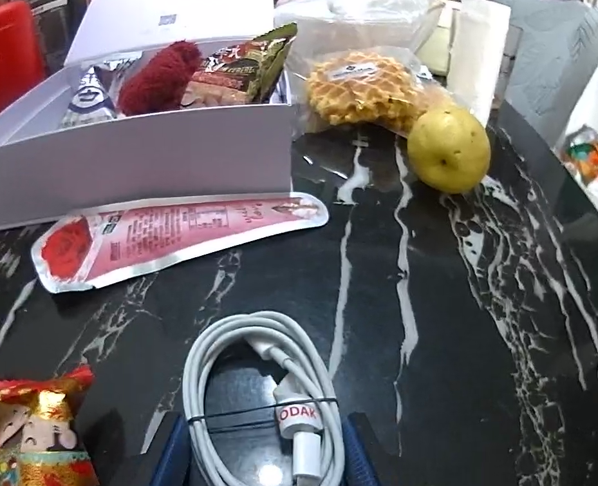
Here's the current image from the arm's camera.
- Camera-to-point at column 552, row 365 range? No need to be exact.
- 6 inches
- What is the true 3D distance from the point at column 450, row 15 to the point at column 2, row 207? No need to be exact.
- 21 inches
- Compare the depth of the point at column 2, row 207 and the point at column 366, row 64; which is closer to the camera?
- The point at column 2, row 207
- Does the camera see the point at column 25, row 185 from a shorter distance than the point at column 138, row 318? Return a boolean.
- False
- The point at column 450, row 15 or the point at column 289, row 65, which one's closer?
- The point at column 289, row 65
